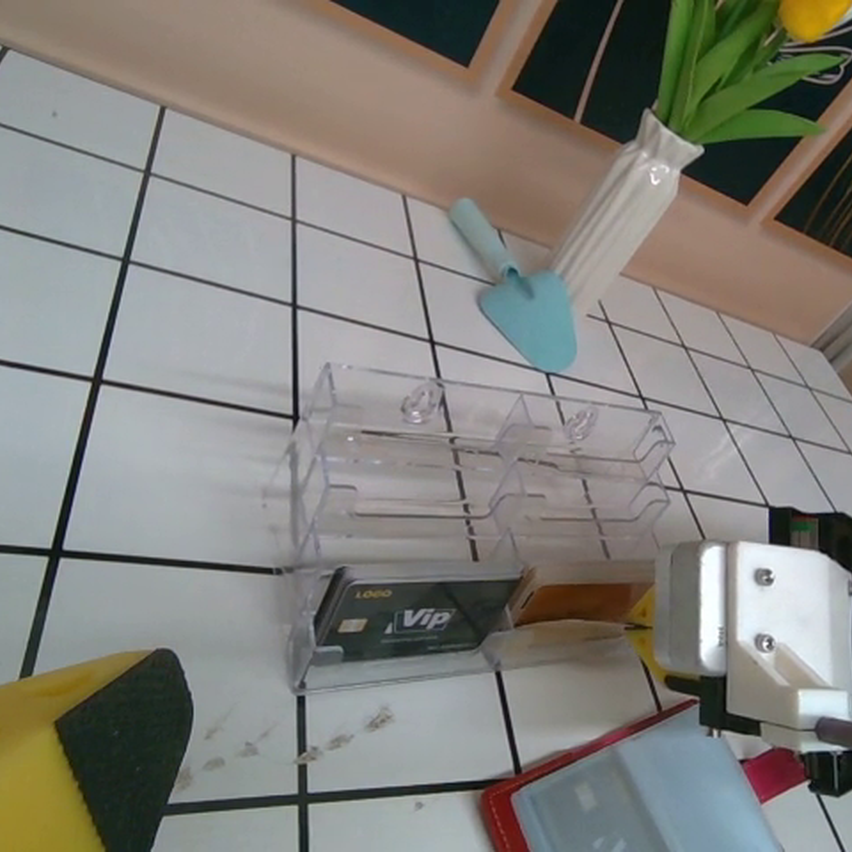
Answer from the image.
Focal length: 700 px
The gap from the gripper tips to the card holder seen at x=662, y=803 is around 291 millimeters.
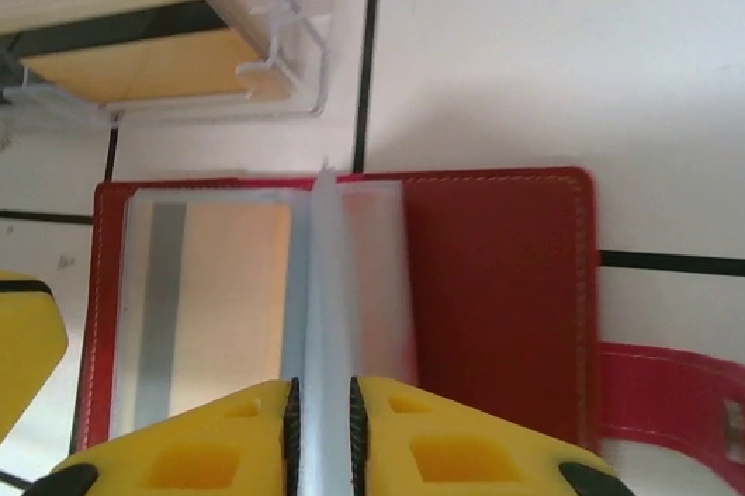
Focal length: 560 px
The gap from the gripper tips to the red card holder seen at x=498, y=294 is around 66 millimeters.
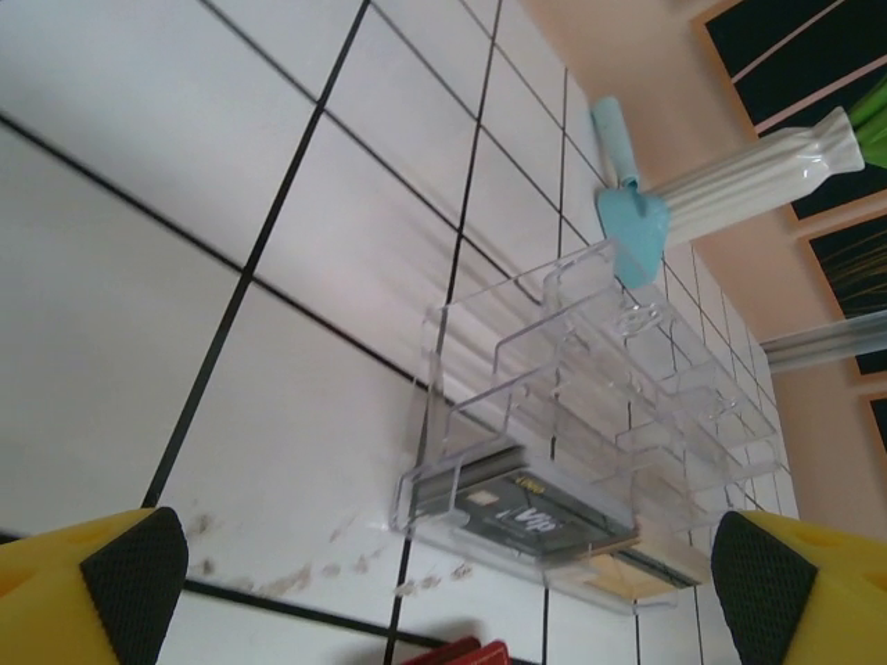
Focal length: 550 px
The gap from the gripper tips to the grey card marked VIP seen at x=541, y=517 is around 147 millimeters.
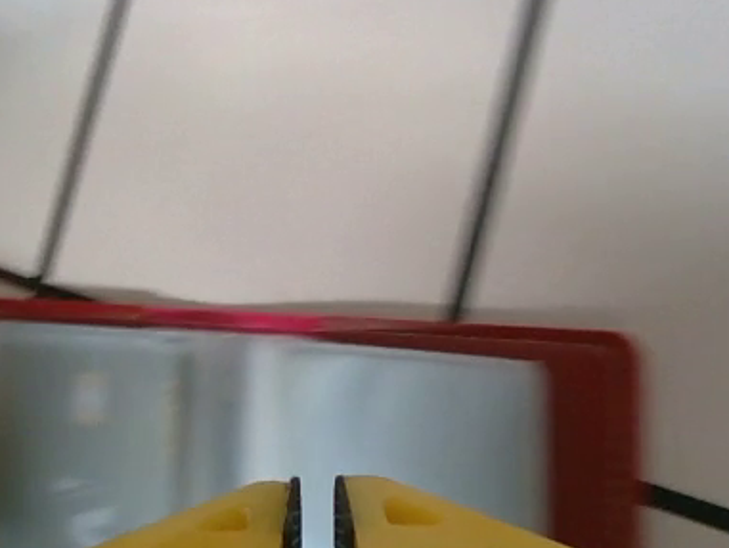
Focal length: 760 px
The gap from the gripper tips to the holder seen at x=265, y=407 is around 56 millimeters.
